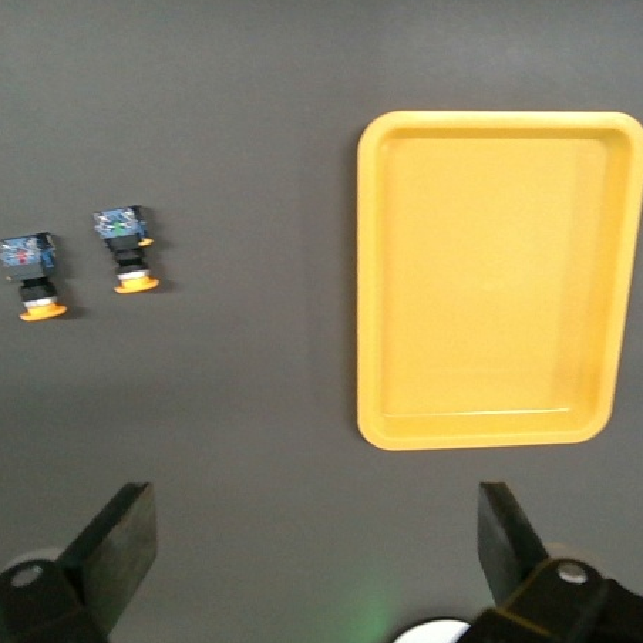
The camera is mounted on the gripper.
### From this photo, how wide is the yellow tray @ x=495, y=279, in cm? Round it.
27 cm

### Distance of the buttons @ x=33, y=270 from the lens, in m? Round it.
0.50 m

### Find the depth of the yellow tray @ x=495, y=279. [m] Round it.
0.55 m

